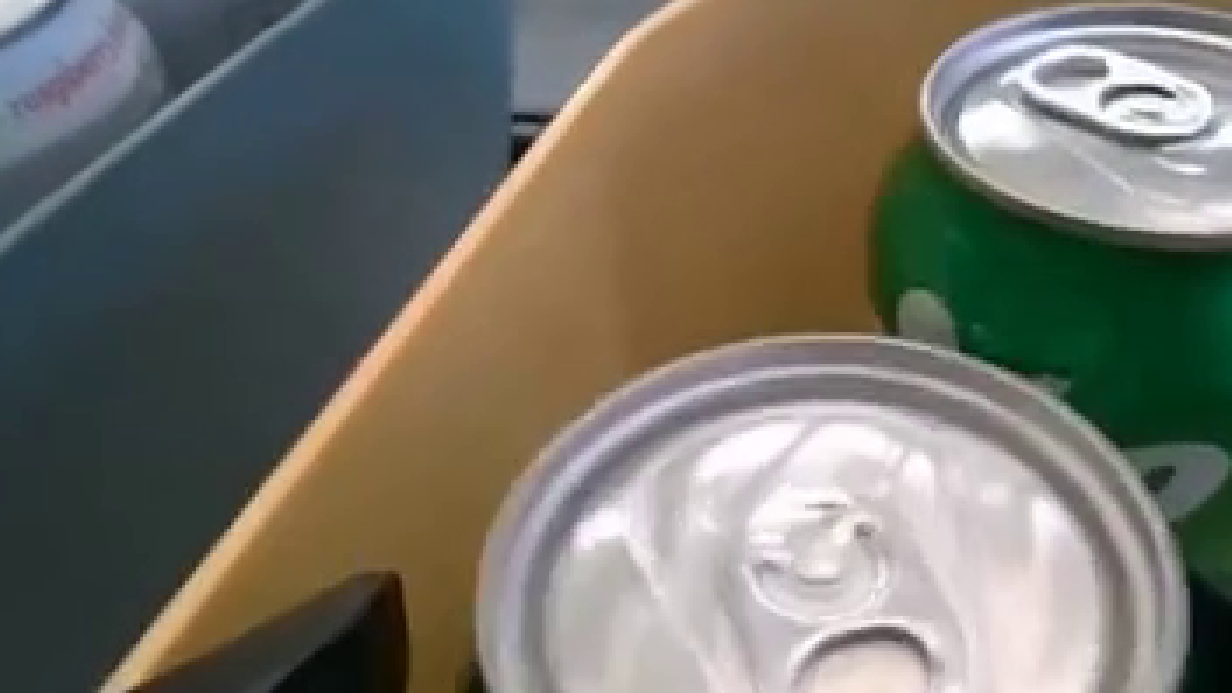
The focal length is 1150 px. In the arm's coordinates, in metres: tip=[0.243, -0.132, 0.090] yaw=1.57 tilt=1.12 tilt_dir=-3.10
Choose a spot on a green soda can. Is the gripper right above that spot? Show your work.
Green soda can: at (834, 593)
Where the gripper would land: (813, 628)
Gap right in the image ≈ 0.002 m
Gap up in the image ≈ -0.006 m (measured in the arm's xy plane; from this camera angle, the point appears above the landing spot)
Image right, in the arm's axes = (cos(yaw), sin(yaw)) = (cos(1.57), sin(1.57)) = (0.001, 1.000)
Image up, in the arm's axes = (-sin(yaw), cos(yaw)) = (-1.000, 0.001)
Move = gap right · image right + gap up · image up = 0.002 · (0.001, 1.000) + (-0.006) · (-1.000, 0.001) = (0.006, 0.002) m
New position = tip + move = (0.243, -0.132) + (0.006, 0.002) = (0.249, -0.130) m
Length of the move = √(0.006² + 0.002²) = 0.006 m
Lined up (within 0.02 m)? 0.006 < 0.02, so yes
